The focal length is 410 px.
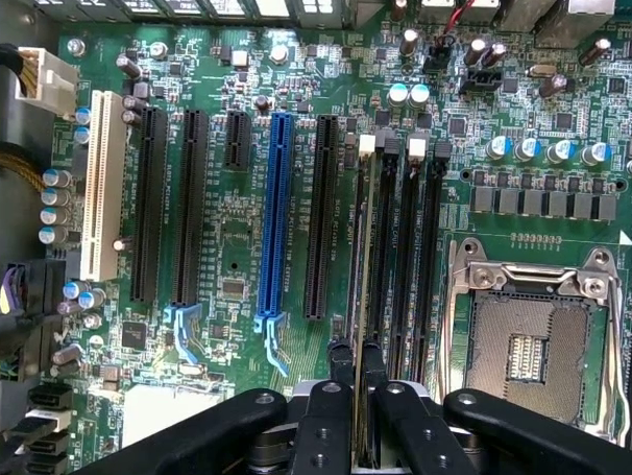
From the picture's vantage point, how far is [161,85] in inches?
7.80

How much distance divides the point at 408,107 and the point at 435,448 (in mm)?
149

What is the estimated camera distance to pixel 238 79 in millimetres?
195

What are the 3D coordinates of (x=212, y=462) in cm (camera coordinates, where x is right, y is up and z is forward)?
(-2.2, -4.8, 8.6)

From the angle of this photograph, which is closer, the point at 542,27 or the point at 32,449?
the point at 542,27

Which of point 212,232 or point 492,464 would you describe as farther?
point 212,232

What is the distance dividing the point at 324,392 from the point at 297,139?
0.121 metres

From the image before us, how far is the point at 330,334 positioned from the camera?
19.1 centimetres

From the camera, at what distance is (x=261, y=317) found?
18.1 cm

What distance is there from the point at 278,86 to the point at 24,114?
121mm

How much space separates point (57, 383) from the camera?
203mm

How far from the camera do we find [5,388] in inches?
7.73

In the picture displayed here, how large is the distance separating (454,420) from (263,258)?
10.9 cm

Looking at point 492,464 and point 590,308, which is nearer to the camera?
point 492,464

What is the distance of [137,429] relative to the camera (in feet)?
0.626

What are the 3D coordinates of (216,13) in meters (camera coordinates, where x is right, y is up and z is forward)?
(-0.045, 0.102, 0.186)

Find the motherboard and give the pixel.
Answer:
(239, 266)

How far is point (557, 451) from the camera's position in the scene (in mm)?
80
